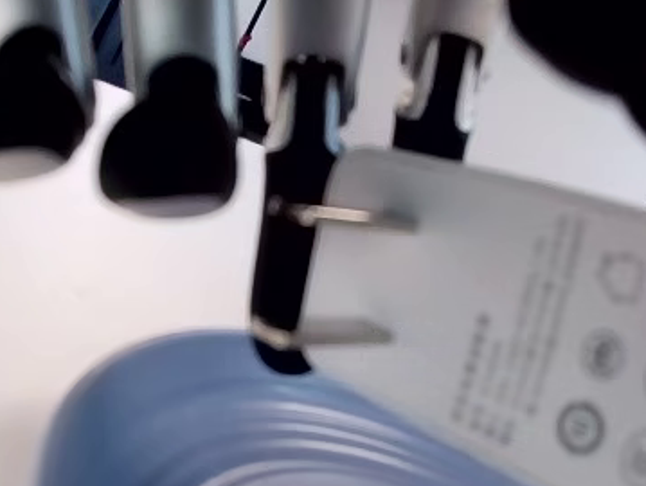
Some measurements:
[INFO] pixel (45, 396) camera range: 14.8 centimeters
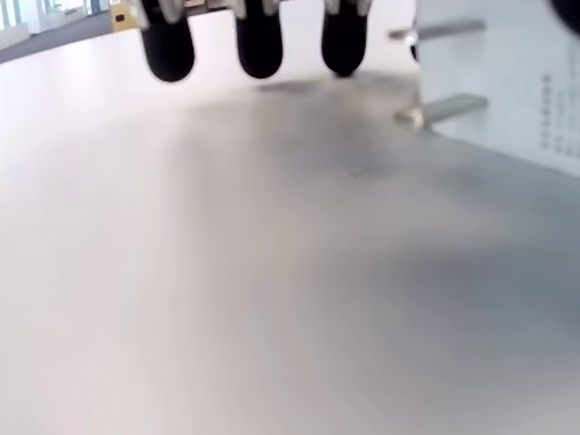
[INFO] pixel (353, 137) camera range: 10.6 centimeters
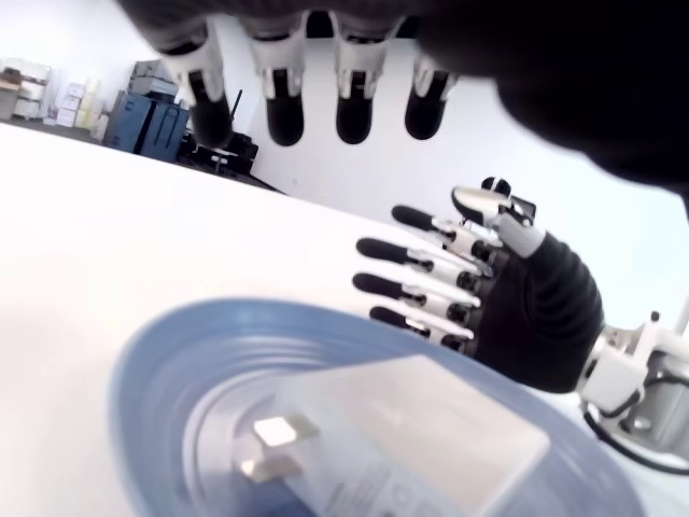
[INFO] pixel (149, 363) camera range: 11.0 centimeters
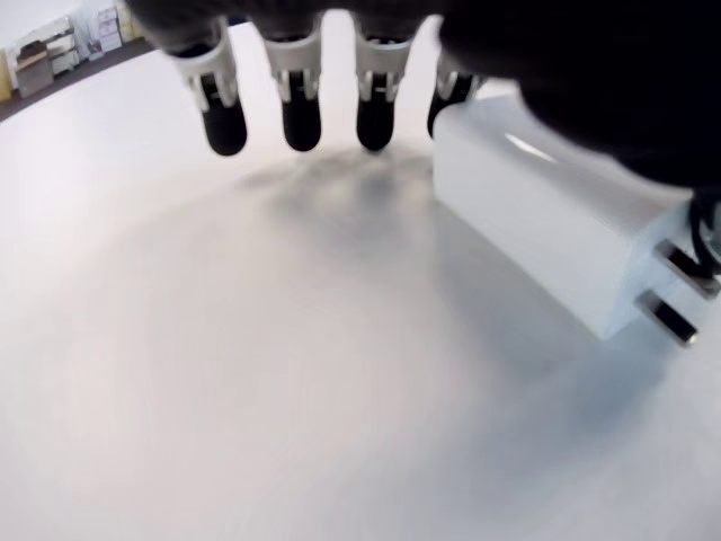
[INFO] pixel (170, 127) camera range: 20.1 centimeters
